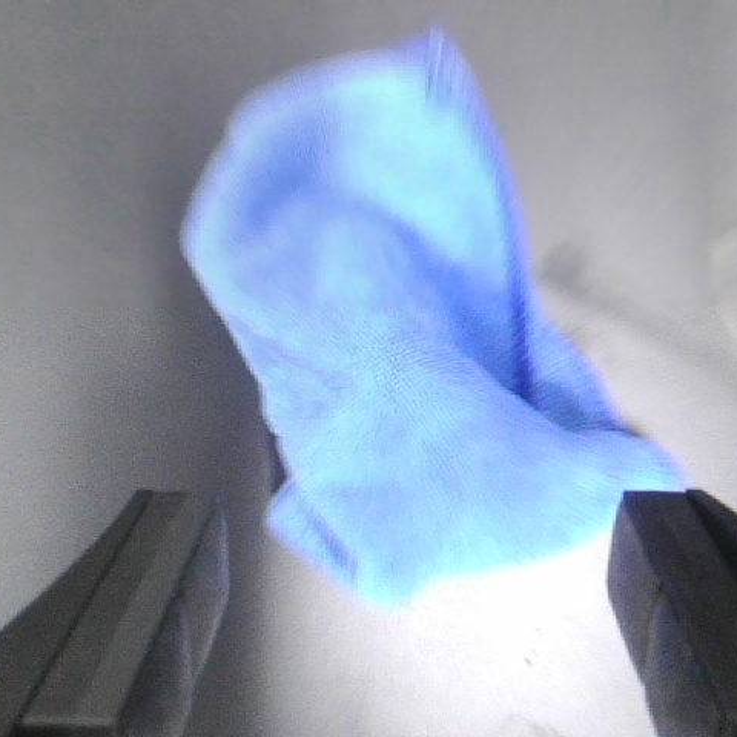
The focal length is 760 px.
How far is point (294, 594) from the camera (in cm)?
23.8
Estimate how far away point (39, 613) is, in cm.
8.3
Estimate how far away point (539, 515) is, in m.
0.227
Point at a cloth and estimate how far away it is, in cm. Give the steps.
Position in the image: (396, 370)
Endpoints: (261, 91), (510, 563)
Span in pixels = √((510 − 261)² + (563 − 91)²) = 534 px
Real span ≈ 16.0 cm
Distance = focal length × real span / span in pixels = 760 × 16.0 / 534 = 22.8 cm
